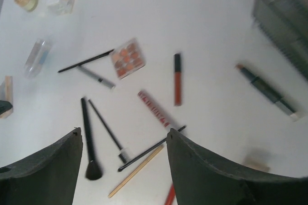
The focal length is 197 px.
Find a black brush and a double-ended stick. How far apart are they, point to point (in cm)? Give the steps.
Black brush: pixel (89, 136), depth ~ 44.0 cm
Double-ended stick: pixel (269, 91), depth ~ 30.4 cm
Gap in the image plane ~ 32.1 cm
Depth gap = 44.0 - 30.4 = 13.6 cm
Total distance = sqrt(gap in the image plane**2 + depth gap**2) = sqrt(32.1**2 + 13.6**2) = 34.9 cm
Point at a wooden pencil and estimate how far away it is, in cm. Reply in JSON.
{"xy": [136, 171], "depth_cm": 38.3}
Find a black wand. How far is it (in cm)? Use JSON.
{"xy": [151, 150], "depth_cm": 38.0}
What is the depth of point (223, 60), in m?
0.352
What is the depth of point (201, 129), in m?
0.347
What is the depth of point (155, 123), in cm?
38.7
